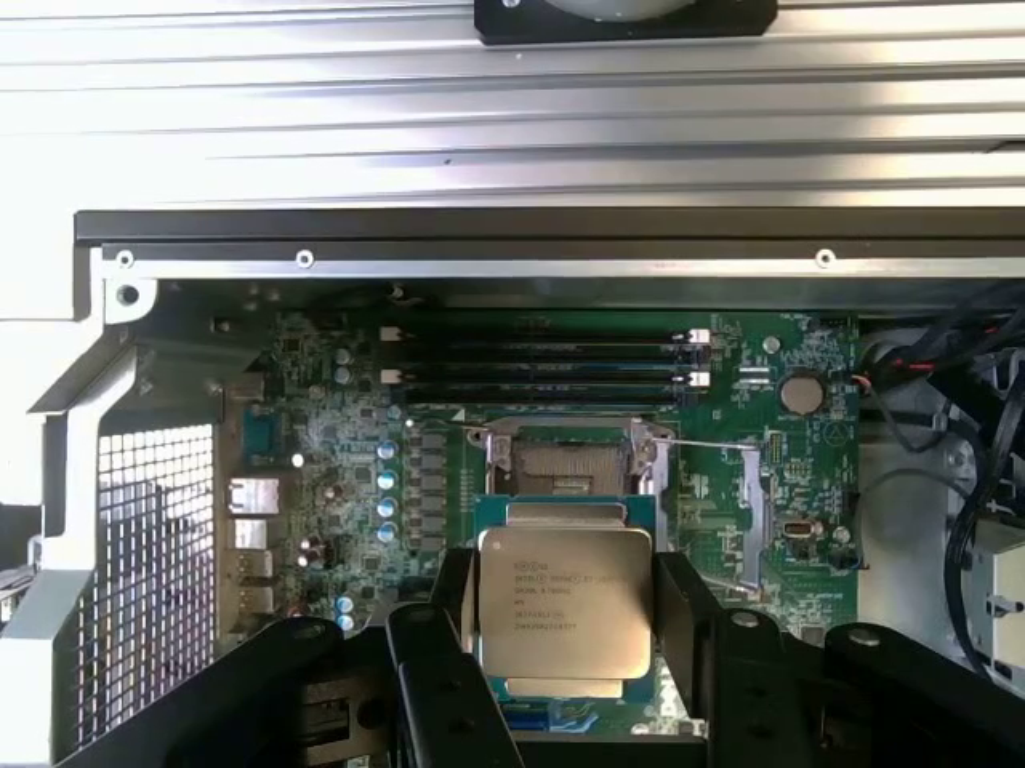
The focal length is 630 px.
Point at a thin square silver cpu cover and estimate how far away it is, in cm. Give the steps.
Location: (564, 592)
Opposite edges: (565, 530), (565, 679)
Span in pixels = 679 - 530 = 149 px
Actual span ~ 3.1 cm
Depth = focal length * actual span / span in pixels = 630 * 3.1 / 149 = 13.1 cm
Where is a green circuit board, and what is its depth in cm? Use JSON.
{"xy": [372, 447], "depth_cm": 32.0}
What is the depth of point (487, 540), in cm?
13.9
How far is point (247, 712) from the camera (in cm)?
8.3
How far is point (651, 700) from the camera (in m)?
0.31
